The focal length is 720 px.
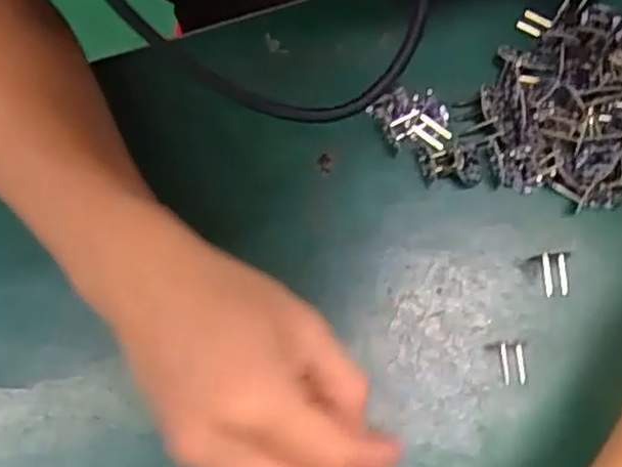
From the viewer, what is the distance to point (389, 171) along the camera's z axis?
1.261 ft

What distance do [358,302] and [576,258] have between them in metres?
0.12

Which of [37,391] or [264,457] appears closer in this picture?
[264,457]

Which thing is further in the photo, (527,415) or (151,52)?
(151,52)

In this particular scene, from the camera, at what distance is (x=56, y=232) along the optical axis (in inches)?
12.41

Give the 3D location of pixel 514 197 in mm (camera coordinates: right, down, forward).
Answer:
(109, -19, 379)

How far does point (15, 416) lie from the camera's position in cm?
36.4

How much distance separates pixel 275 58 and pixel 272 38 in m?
0.01

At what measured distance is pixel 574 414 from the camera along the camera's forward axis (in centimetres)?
34.9

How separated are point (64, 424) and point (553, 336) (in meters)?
0.25

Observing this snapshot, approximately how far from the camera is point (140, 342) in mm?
282

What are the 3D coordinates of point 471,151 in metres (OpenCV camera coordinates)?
(0.085, -0.044, 0.376)

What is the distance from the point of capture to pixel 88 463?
0.36 meters

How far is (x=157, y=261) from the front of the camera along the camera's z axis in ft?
0.92

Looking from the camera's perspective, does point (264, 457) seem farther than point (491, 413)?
No

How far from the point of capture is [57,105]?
332 millimetres

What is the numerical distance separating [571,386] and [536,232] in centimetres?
8.0

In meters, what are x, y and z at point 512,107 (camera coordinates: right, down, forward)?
(0.108, -0.068, 0.379)

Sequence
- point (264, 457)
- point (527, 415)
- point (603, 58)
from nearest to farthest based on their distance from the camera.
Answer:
point (264, 457) < point (527, 415) < point (603, 58)

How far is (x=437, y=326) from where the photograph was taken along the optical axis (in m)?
0.36

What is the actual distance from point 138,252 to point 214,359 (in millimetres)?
60

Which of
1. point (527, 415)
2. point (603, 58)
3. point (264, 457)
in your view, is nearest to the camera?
point (264, 457)

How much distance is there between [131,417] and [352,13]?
247mm
